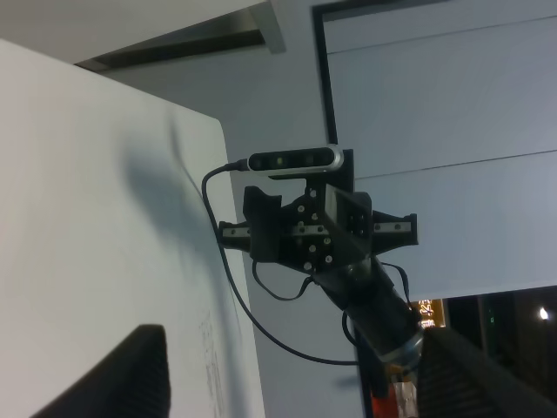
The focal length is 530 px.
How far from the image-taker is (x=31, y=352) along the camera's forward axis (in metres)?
0.246

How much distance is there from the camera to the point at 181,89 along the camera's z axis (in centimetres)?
146.1

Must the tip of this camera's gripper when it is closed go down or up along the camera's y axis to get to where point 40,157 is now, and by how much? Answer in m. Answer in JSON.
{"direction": "up", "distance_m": 0.060}

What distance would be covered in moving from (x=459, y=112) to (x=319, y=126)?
35.7 centimetres

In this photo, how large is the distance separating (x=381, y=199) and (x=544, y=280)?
17.78 inches

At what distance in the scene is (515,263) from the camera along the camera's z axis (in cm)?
135.2

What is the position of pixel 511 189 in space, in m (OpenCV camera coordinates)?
(0.576, -0.060, 1.347)

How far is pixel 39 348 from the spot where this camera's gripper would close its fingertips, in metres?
0.179

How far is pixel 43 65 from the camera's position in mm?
299

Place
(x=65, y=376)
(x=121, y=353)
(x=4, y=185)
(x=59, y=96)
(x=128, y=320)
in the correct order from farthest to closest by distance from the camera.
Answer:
(x=128, y=320) > (x=59, y=96) > (x=65, y=376) > (x=4, y=185) > (x=121, y=353)

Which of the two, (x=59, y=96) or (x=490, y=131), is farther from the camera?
(x=490, y=131)

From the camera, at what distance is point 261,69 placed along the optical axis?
1432 mm

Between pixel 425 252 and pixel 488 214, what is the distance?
185 mm

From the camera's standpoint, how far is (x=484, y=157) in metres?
1.355

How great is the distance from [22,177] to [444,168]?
4.049ft

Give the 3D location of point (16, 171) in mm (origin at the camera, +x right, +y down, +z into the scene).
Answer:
(-128, -20, 256)

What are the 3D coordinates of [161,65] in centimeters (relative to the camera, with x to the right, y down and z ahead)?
(-33.6, -40.6, 146.3)

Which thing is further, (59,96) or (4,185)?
(59,96)

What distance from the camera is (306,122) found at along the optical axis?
4.661 ft

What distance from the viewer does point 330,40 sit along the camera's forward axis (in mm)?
1391

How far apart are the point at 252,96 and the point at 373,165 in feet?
1.241

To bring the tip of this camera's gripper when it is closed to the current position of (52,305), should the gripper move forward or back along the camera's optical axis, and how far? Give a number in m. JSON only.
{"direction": "forward", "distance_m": 0.147}

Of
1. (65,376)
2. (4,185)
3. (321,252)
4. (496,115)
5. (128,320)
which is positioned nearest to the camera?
(4,185)

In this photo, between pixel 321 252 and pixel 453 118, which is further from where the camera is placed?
pixel 453 118

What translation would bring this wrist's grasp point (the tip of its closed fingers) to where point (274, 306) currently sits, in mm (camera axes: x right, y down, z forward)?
(-27, 216, 1262)

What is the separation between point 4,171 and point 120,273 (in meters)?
0.135

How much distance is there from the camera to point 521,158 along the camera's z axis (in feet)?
4.409
